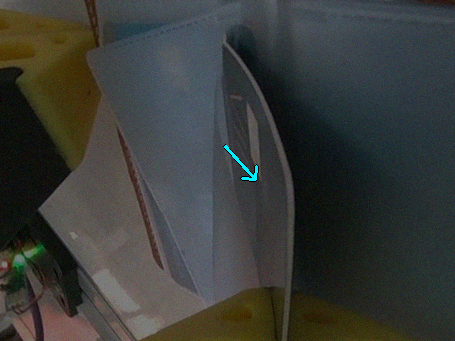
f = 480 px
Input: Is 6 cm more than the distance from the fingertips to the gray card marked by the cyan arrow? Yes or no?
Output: yes
